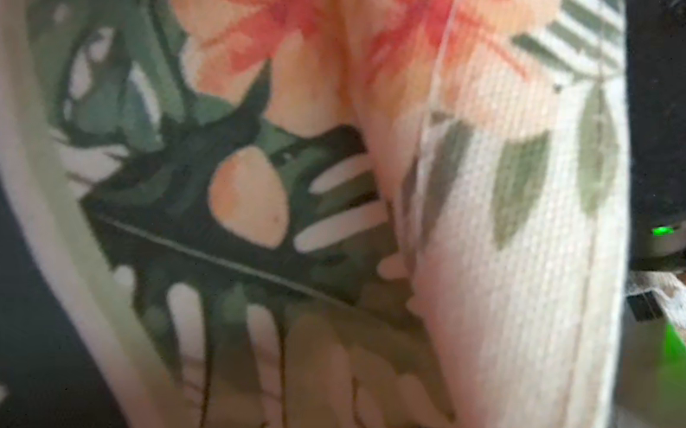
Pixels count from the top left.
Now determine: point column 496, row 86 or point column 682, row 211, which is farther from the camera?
Point column 682, row 211.
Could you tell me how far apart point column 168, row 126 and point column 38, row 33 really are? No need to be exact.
24 mm.
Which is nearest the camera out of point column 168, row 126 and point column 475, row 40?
Point column 475, row 40.
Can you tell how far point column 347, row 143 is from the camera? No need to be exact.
99 mm.
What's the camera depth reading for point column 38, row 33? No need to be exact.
109 mm.
